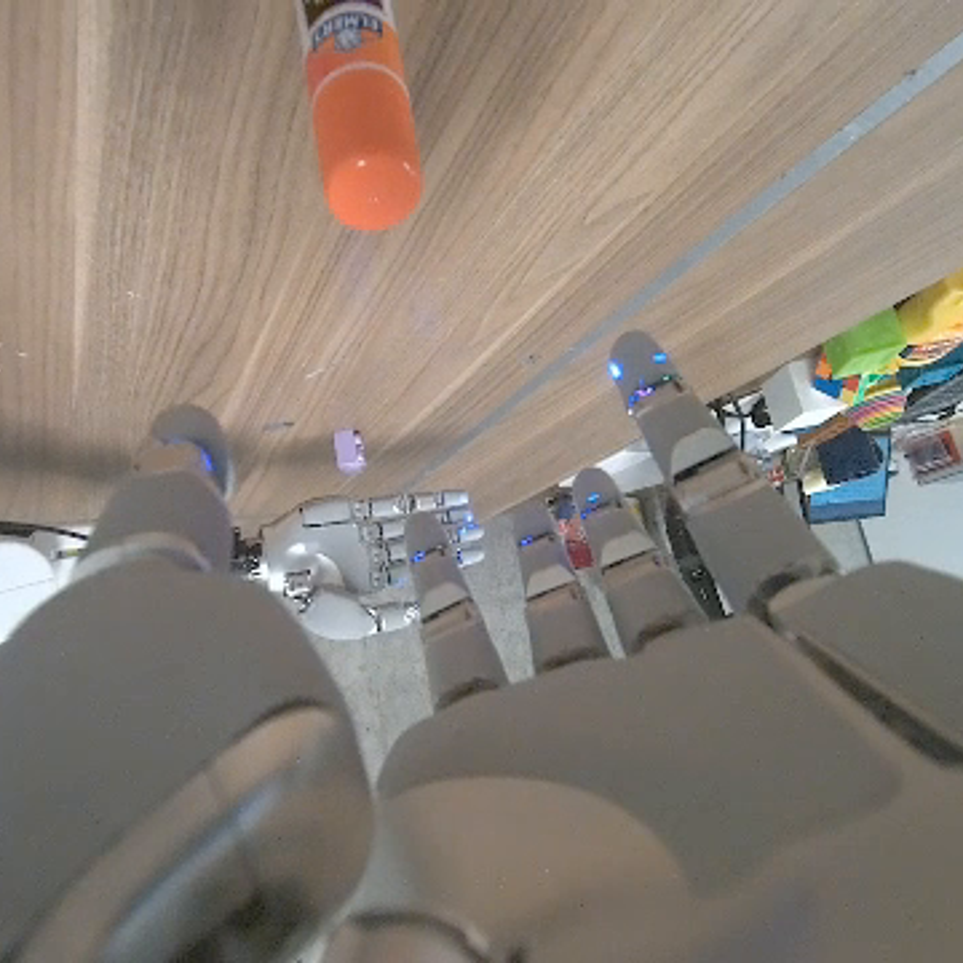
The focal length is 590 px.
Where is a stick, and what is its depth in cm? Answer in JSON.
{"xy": [351, 108], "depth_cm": 14.8}
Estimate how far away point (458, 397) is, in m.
0.537
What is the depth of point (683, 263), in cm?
40.2
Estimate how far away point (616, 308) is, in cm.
44.3
